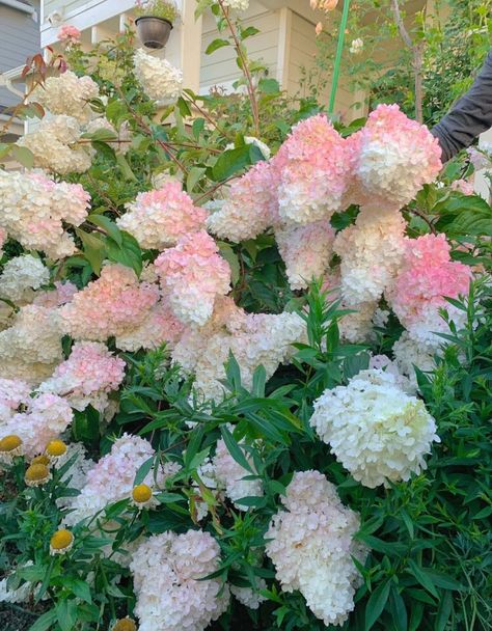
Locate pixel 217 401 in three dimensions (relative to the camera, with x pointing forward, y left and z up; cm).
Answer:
(114, 6, -17)

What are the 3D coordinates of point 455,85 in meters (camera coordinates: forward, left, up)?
(3.29, -1.19, 1.31)

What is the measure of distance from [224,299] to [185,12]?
4.89 meters

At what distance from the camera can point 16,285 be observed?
5.33 ft

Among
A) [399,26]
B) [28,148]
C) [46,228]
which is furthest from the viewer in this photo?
[399,26]

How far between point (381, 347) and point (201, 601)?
58cm

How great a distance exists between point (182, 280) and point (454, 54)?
3907 millimetres

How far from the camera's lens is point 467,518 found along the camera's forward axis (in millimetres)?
882

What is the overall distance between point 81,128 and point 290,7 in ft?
16.0

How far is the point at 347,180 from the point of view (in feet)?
3.58

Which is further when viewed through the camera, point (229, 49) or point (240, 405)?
point (229, 49)

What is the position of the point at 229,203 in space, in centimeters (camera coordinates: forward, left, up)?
(125, 3, 24)

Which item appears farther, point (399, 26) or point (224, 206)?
point (399, 26)

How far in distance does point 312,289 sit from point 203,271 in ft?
0.86

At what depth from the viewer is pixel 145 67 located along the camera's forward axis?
5.86 ft

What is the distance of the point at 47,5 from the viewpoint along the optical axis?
7.41 metres

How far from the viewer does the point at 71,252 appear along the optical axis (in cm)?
130

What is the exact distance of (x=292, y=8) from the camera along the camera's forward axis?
6066 mm

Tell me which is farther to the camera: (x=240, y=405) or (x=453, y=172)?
(x=453, y=172)

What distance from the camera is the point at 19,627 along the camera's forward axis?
1211 mm

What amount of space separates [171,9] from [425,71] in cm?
249

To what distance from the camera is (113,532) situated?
3.43ft

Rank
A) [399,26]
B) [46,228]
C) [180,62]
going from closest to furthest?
1. [46,228]
2. [399,26]
3. [180,62]
